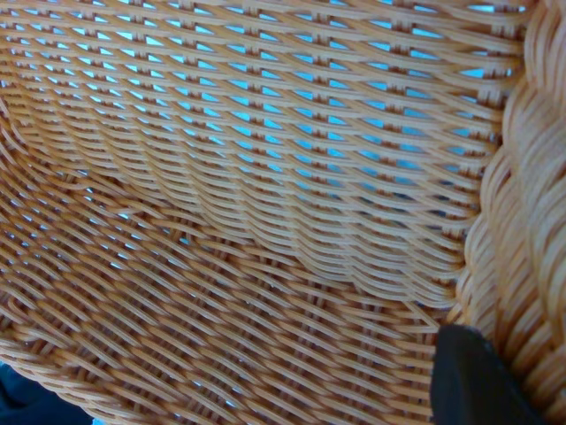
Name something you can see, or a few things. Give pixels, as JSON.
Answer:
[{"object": "weave", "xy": [265, 177]}]

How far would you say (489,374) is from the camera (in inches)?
3.92
